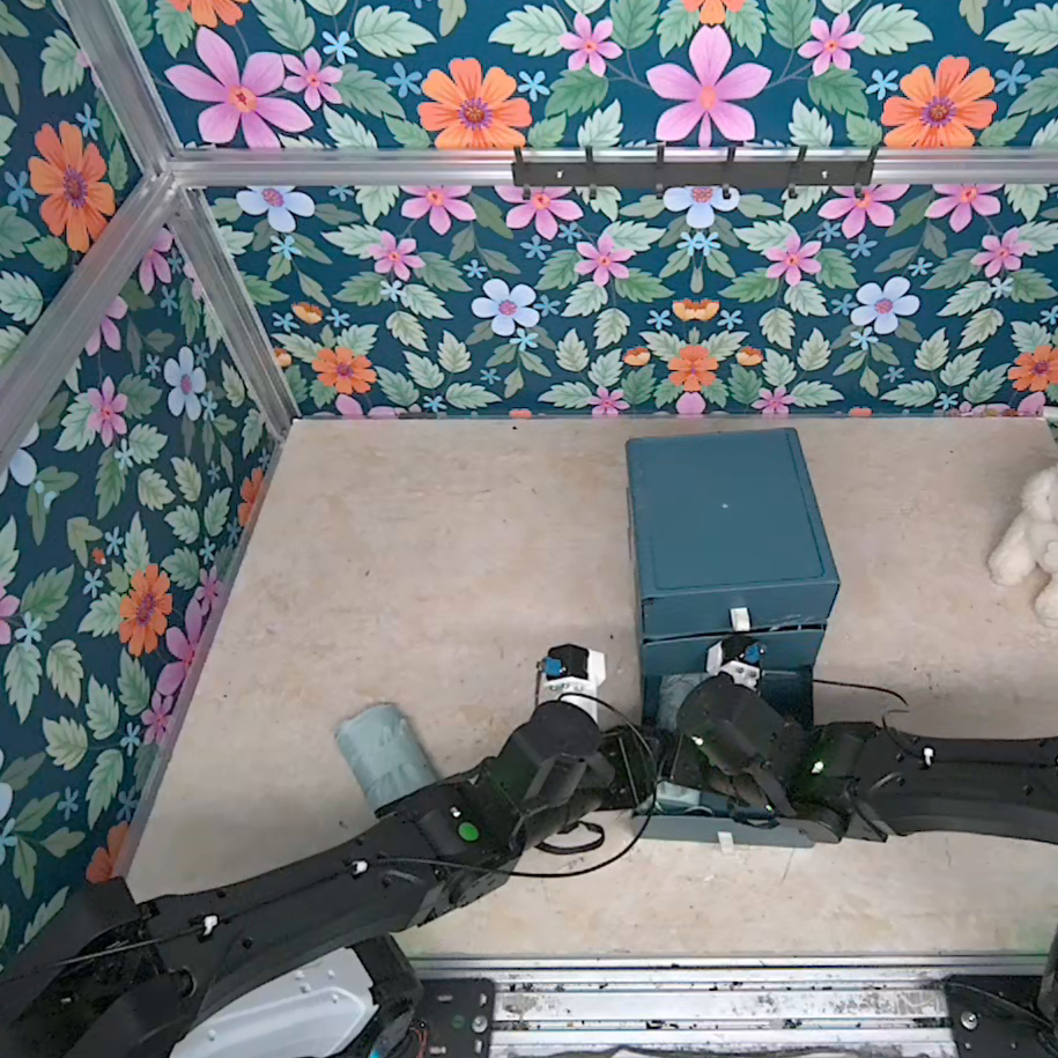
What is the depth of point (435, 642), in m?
1.003
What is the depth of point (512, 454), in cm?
118.5
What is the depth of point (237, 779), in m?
0.901
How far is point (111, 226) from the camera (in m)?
0.869
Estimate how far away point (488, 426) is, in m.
1.222
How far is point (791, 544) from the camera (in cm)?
81.4
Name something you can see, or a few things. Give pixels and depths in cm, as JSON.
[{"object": "aluminium front rail", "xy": [893, 1056], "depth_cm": 73.8}]
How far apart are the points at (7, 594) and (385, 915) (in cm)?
48.5
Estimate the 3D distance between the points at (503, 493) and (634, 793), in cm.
53.4
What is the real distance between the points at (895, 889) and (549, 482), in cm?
64.0
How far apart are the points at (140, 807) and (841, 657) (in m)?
0.799
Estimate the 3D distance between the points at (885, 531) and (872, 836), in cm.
54.7
